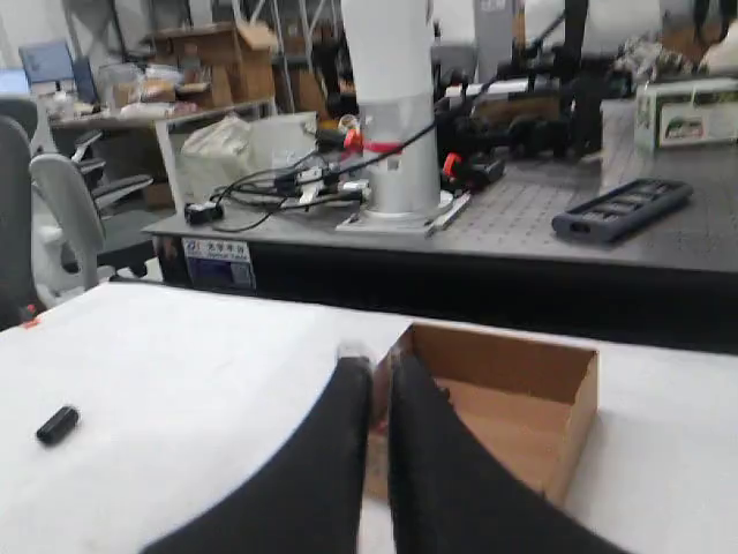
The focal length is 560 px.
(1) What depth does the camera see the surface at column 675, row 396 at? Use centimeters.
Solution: 42.1 cm
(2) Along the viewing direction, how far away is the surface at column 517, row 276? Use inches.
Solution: 22.8 in
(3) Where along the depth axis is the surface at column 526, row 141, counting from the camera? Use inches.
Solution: 38.8 in
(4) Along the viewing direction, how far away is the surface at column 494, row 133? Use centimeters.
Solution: 100.5 cm
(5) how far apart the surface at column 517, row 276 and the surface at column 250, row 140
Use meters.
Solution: 3.084 m
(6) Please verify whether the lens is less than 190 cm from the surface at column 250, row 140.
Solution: No
